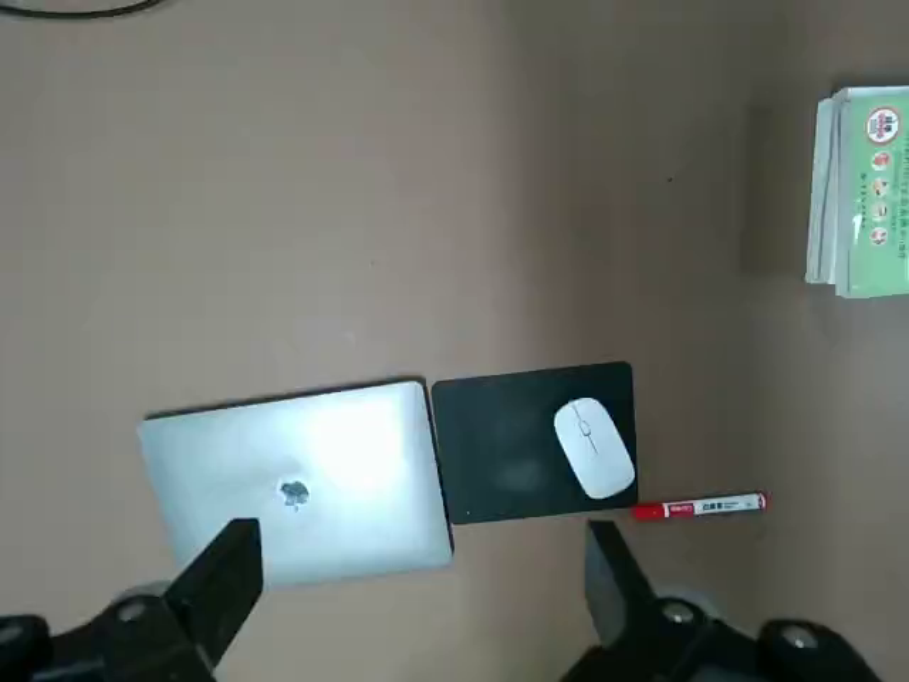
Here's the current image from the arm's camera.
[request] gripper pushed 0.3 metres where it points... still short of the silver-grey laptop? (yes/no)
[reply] Yes.
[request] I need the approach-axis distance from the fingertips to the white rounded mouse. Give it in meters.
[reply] Around 0.396 metres.
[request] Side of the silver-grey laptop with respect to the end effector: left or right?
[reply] Left.
